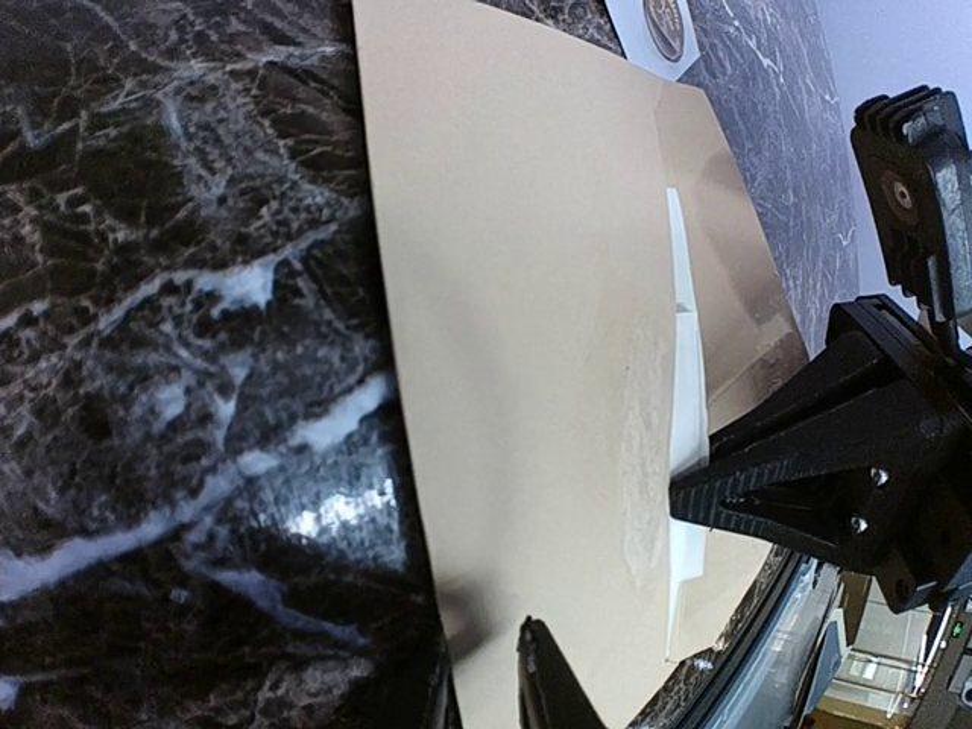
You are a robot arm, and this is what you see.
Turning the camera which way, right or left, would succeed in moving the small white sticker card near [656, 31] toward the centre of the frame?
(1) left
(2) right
2
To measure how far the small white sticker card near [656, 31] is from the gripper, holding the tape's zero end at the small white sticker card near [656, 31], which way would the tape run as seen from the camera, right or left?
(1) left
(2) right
1
